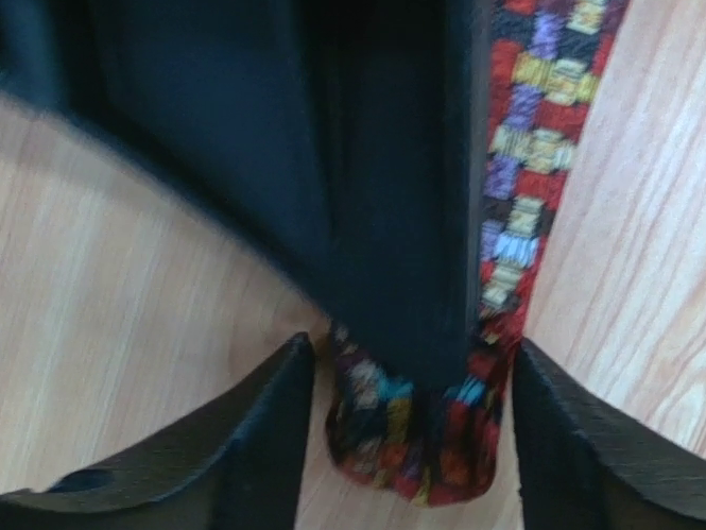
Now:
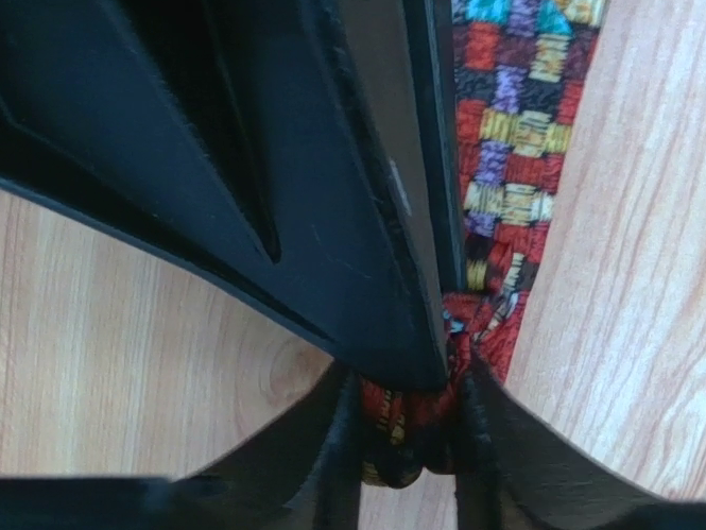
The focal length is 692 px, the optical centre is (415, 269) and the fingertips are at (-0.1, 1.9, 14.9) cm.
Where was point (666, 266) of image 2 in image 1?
[675, 255]
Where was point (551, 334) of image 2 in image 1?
[559, 309]
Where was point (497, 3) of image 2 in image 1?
out of view
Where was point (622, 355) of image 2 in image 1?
[625, 339]
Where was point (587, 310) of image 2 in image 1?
[596, 290]
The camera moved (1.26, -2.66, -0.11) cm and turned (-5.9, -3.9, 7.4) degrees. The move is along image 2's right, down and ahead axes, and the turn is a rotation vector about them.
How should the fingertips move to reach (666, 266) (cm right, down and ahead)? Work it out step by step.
Match in image 1: (675, 255)
Lens distortion: small
Without the rotation = (675, 255) rotated by (5.9, 3.9, -7.4) degrees = (724, 144)
Disparity in y = 144 − 266 = -122 px
Pixels from centre = 144 − 269 = -125 px
Depth = (focal length × move down − pixels from centre × move ahead) ÷ disparity = (692 × (-2.66) − (-125) × (-0.11)) ÷ (-122) = (-1840.72 − 13.75) ÷ (-122) = -1854.47 ÷ (-122) = 15.2 cm
Right of the camera = (x − centre x) × depth ÷ focal length = (666 − 415) × 15.2 ÷ 692 = 5.5 cm
Down from the camera = (y − centre y) × depth ÷ focal length = (266 − 269) × 15.2 ÷ 692 = -0.1 cm
Offset = (right, down, depth) − fingertips = (5.5, -0.1, 15.2) − (-0.1, 1.9, 14.9) = (5.6, -2.0, 0.3) cm
Between the fingers? no
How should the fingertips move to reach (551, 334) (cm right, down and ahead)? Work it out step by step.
Match in image 1: (559, 309)
Lens distortion: small
Without the rotation = (559, 309) rotated by (5.9, 3.9, -7.4) degrees = (608, 216)
Disparity in y = 216 − 334 = -118 px
Pixels from centre = 216 − 269 = -53 px
Depth = (focal length × move down − pixels from centre × move ahead) ÷ disparity = (692 × (-2.66) − (-53) × (-0.11)) ÷ (-118) = (-1840.72 − 5.83) ÷ (-118) = -1846.55 ÷ (-118) = 15.6 cm
Right of the camera = (x − centre x) × depth ÷ focal length = (551 − 415) × 15.6 ÷ 692 = 3.1 cm
Down from the camera = (y − centre y) × depth ÷ focal length = (334 − 269) × 15.6 ÷ 692 = 1.5 cm
Offset = (right, down, depth) − fingertips = (3.1, 1.5, 15.6) − (-0.1, 1.9, 14.9) = (3.2, -0.4, 0.7) cm
Between the fingers? maybe
